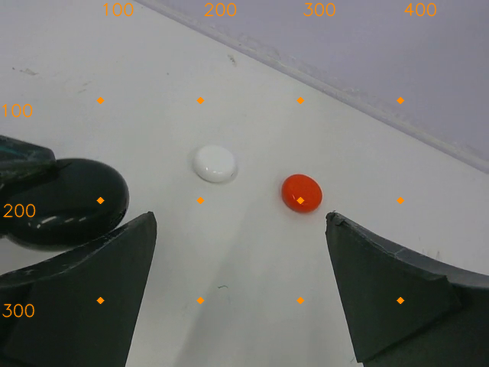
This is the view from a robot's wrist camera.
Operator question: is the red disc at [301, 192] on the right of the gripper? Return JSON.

{"value": true}

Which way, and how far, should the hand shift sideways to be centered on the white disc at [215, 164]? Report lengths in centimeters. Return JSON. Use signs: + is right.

{"right_cm": -3.1}

